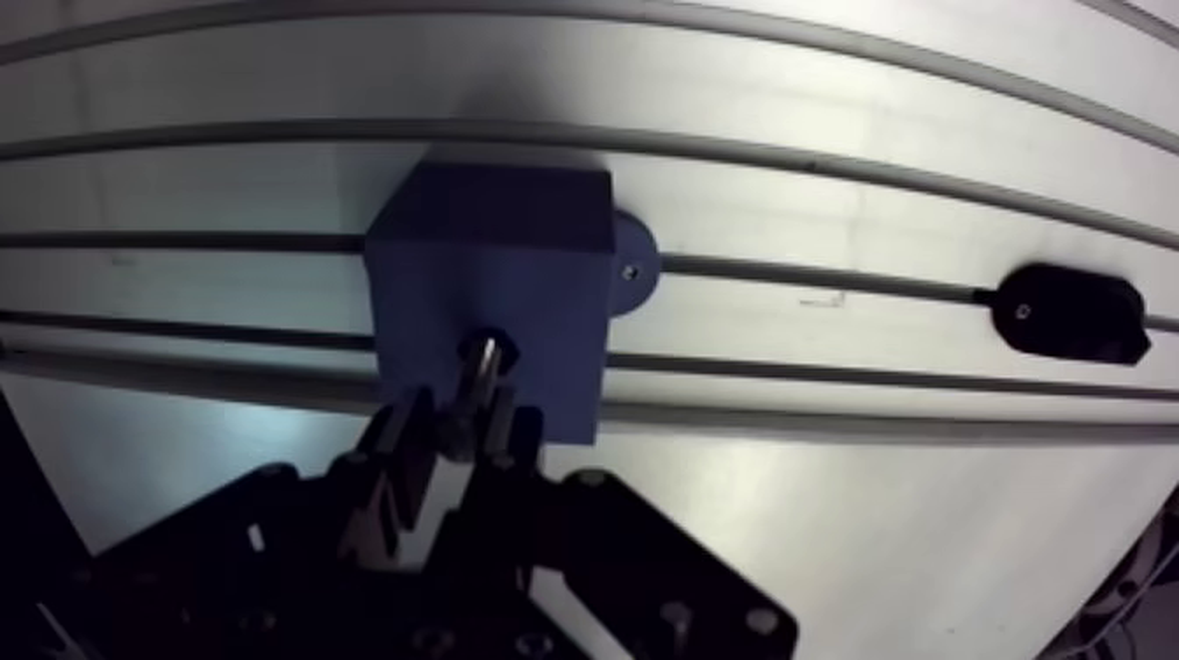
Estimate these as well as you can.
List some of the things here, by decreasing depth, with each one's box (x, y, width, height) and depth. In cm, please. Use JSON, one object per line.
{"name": "black plastic part", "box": [986, 263, 165, 102], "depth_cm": 25.8}
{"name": "blue box", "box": [365, 165, 251, 279], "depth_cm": 19.2}

